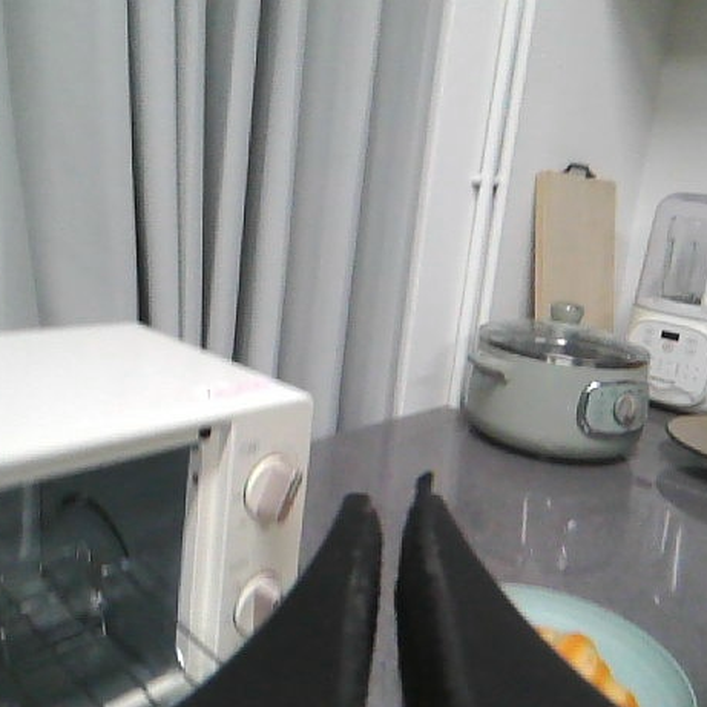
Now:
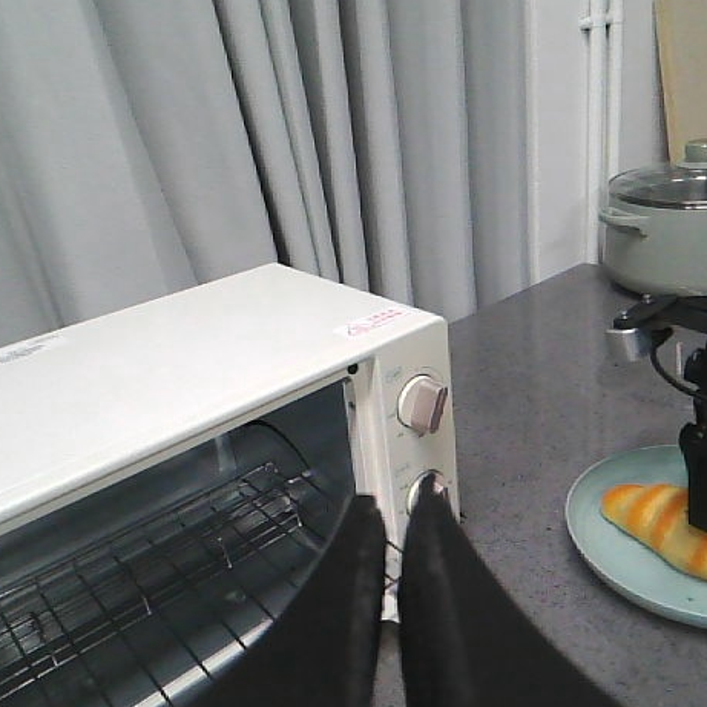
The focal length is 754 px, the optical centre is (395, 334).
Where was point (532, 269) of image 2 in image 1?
[397, 401]
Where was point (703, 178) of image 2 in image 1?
[562, 341]
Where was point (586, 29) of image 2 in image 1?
[476, 185]
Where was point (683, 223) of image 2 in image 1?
[542, 373]
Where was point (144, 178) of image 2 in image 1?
[9, 221]
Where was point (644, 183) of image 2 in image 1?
[511, 334]
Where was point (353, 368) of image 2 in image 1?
[205, 433]
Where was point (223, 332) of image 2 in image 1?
[62, 380]
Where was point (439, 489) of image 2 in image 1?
[275, 594]
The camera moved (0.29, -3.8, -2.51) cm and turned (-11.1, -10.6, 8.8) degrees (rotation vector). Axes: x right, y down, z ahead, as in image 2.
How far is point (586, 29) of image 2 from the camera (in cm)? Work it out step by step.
Same point in image 1: (476, 185)
Lens distortion: small
Without the rotation = (476, 185) rotated by (11.1, 10.6, -8.8) degrees = (593, -7)
Shift in y = -7 − 29 = -36 px
Pixels from centre = -7 − 334 = -341 px
Depth = (focal length × move down − pixels from centre × move ahead) ÷ shift = (754 × (-3.8) − (-341) × (-2.51)) ÷ (-36) = (-2865.2 − 855.91) ÷ (-36) = -3721.11 ÷ (-36) = 103.4 cm
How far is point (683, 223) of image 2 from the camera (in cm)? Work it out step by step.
Same point in image 1: (542, 373)
Lens distortion: small
Without the rotation = (542, 373) rotated by (11.1, 10.6, -8.8) degrees = (690, 188)
Shift in y = 188 − 223 = -35 px
Pixels from centre = 188 − 334 = -146 px
Depth = (focal length × move down − pixels from centre × move ahead) ÷ shift = (754 × (-3.8) − (-146) × (-2.51)) ÷ (-35) = (-2865.2 − 366.46) ÷ (-35) = -3231.66 ÷ (-35) = 92.3 cm
